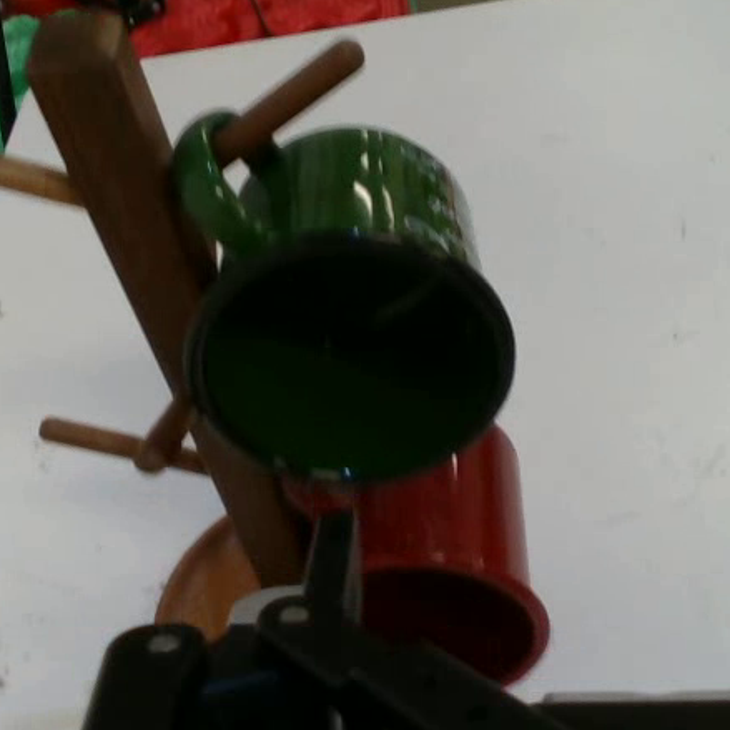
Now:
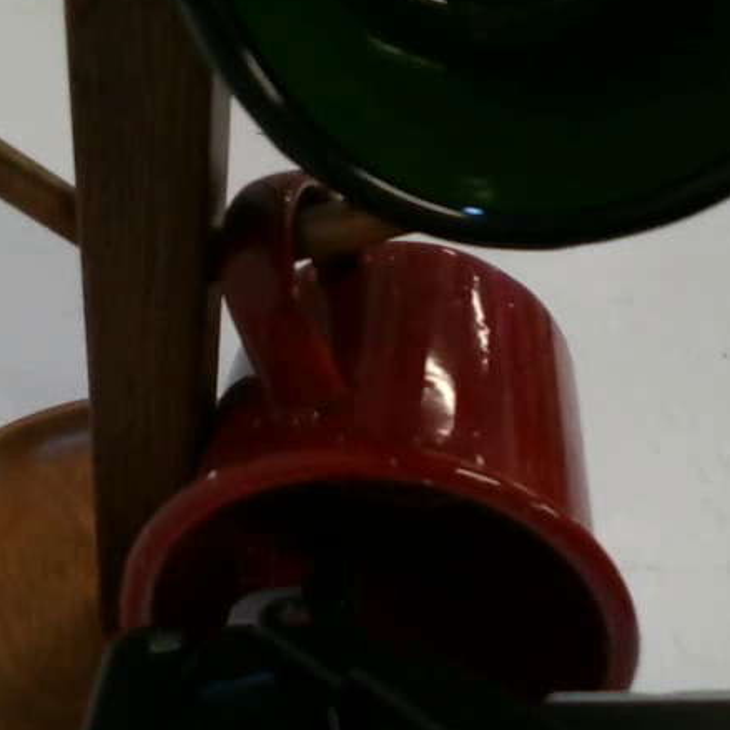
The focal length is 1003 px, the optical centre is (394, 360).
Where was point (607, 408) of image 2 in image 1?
[590, 404]
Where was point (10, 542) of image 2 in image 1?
[226, 604]
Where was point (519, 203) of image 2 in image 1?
[387, 462]
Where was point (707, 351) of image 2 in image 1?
[662, 335]
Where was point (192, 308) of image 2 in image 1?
[275, 494]
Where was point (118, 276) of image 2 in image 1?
[236, 491]
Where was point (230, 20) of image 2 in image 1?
[245, 437]
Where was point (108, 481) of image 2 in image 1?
[265, 574]
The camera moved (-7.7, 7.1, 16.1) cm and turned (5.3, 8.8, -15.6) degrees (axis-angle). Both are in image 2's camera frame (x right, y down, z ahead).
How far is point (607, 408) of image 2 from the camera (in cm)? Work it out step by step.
Same point in image 1: (590, 404)
Lens distortion: small
With the camera's turn undone = (590, 404) rotated by (-5.3, -8.8, 15.6) degrees = (405, 525)
Parallax in x = 405 − 607 = -202 px
Pixels from centre = 405 − 394 = 11 px
Depth = (focal length × move right − pixels from centre × move ahead) ÷ parallax = (1003 × (-7.7) − 11 × 16.1) ÷ (-202) = (-7723.1 − 177.1) ÷ (-202) = -7900.2 ÷ (-202) = 39.1 cm
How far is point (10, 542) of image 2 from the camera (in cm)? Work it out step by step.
Same point in image 1: (226, 604)
Lens distortion: small
With the camera's turn undone = (226, 604) rotated by (-5.3, -8.8, 15.6) degrees = (-21, 637)
Parallax in y = 637 − 542 = 95 px
Pixels from centre = 637 − 360 = 277 px
Depth = (focal length × move down − pixels from centre × move ahead) ÷ parallax = (1003 × 7.1 − 277 × 16.1) ÷ 95 = (7121.3 − 4459.7) ÷ 95 = 2661.6 ÷ 95 = 28.0 cm
